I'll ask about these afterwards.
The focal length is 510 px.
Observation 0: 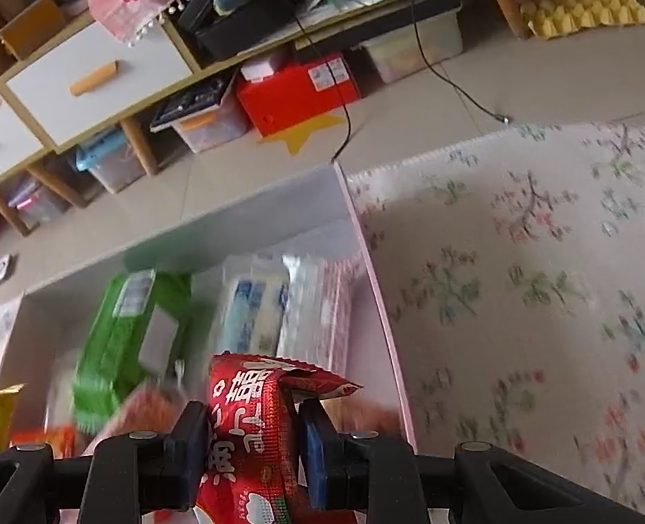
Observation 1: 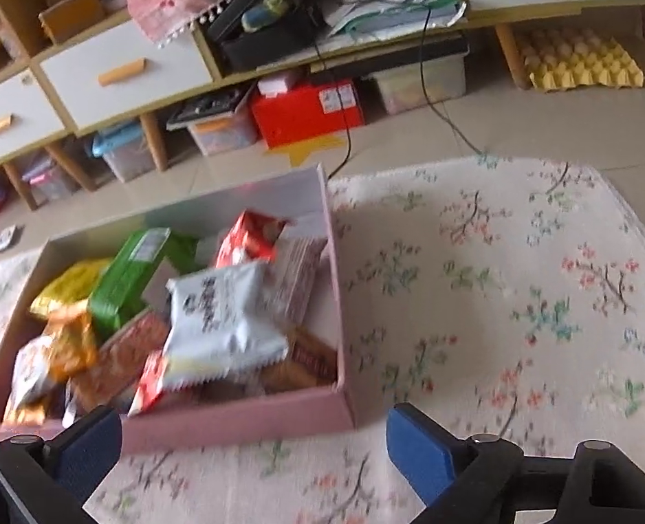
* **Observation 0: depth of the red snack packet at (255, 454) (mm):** 118
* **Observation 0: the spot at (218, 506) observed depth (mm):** 119
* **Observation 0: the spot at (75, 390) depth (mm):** 261
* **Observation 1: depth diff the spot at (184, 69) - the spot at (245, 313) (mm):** 758
